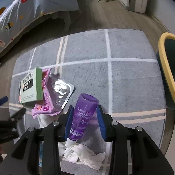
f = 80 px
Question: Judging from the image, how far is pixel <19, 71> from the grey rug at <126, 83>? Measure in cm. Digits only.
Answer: 35.1

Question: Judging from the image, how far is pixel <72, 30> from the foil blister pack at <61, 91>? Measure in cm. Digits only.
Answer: 57.5

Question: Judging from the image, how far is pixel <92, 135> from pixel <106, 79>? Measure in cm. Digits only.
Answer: 11.8

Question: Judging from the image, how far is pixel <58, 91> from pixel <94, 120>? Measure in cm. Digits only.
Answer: 9.9

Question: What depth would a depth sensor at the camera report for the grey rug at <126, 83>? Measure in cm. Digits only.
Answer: 15.4

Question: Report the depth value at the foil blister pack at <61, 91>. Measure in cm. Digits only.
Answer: 17.4

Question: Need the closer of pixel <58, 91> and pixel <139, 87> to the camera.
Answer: pixel <139, 87>

